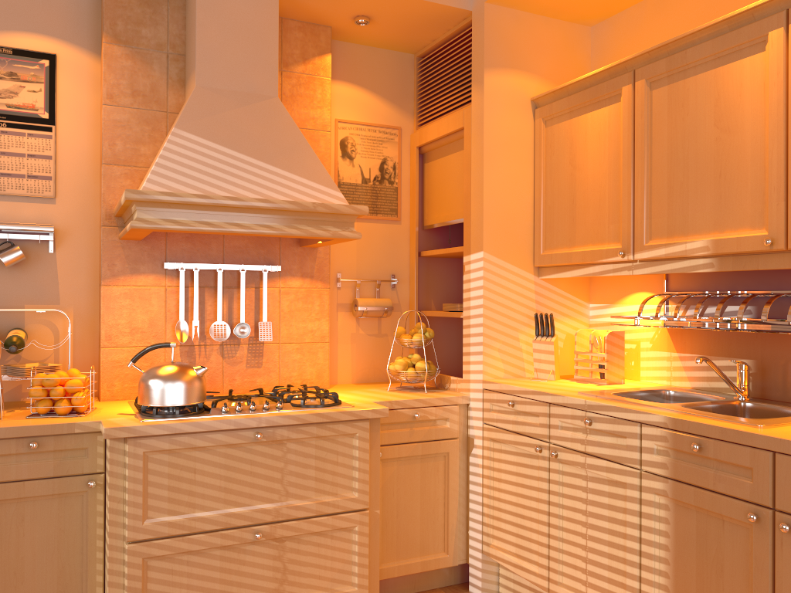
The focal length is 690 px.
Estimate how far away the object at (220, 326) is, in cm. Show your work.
Endpoints: (219, 268), (219, 341)
True size ~ 31.9 cm
Apparent size = 341 - 268 = 73 px
Distance = focal length * true size / apparent size = 690 * 31.9 / 73 = 301.5 cm
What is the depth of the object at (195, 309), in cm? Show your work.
Endpoints: (195, 268), (195, 342)
True size ~ 31.6 cm
Apparent size = 342 - 268 = 74 px
Distance = focal length * true size / apparent size = 690 * 31.6 / 74 = 294.6 cm
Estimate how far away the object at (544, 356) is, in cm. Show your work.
Endpoints: (544, 338), (547, 380)
True size ~ 18.3 cm
Apparent size = sqrt((547 - 544)**2 + (380 - 338)**2) = 42 px
Distance = focal length * true size / apparent size = 690 * 18.3 / 42 = 300.6 cm
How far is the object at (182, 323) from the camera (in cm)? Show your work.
Endpoints: (182, 267), (182, 343)
True size ~ 32.4 cm
Apparent size = 343 - 267 = 76 px
Distance = focal length * true size / apparent size = 690 * 32.4 / 76 = 294.2 cm
